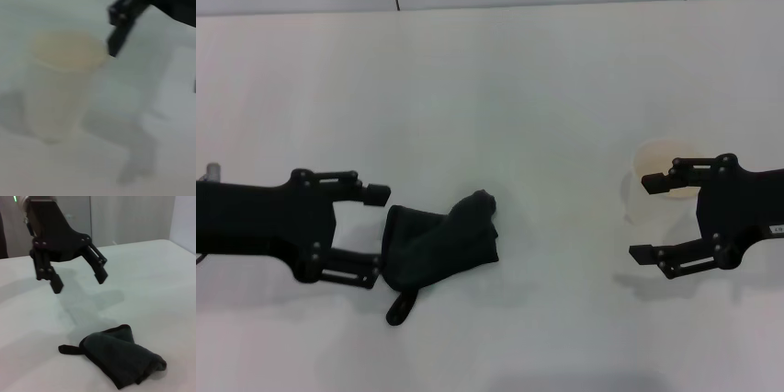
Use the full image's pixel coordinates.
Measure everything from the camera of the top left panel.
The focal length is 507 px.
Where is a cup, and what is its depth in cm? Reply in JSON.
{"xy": [57, 81], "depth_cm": 40.9}
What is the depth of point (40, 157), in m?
0.422
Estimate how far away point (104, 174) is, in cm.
41.7
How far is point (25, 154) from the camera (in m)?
0.423
